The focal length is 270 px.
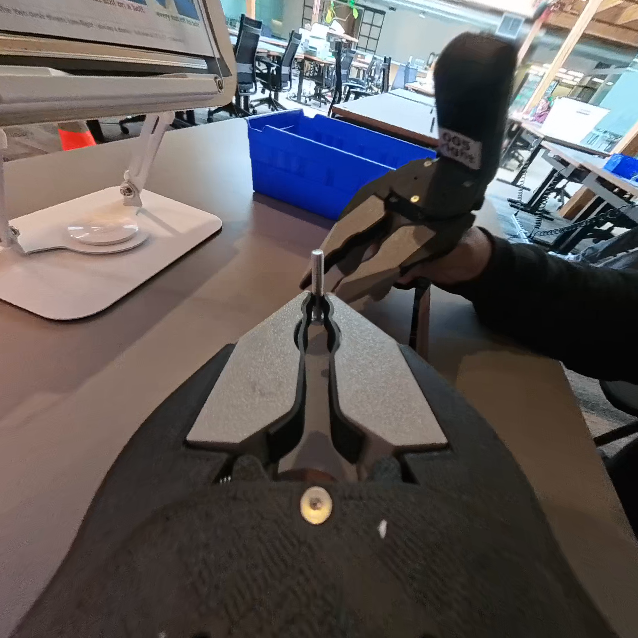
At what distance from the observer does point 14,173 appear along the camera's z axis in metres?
0.35

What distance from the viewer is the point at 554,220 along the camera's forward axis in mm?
3289

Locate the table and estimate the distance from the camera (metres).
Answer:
[104, 363], 0.201 metres

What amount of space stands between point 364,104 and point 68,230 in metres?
2.13

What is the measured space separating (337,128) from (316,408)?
21.47 inches

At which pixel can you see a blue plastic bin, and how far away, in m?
(328, 166), 0.386 m

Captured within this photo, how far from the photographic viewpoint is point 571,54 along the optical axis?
4962mm

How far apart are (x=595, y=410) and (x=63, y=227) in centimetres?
204.9

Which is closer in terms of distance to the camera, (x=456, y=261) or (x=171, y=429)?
(x=171, y=429)

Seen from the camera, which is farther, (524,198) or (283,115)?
(524,198)

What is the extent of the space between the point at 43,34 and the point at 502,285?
1.322 ft

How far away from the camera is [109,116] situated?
0.626ft

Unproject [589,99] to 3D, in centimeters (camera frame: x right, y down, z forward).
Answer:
(471.5, -381.9, 465.8)

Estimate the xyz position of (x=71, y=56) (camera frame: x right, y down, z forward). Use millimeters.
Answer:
(-151, -161, 164)

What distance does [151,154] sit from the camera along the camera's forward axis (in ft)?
0.98

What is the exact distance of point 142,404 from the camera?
0.611 feet

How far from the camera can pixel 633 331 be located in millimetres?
278

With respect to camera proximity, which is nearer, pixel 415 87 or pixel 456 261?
pixel 456 261

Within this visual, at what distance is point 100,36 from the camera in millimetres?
178
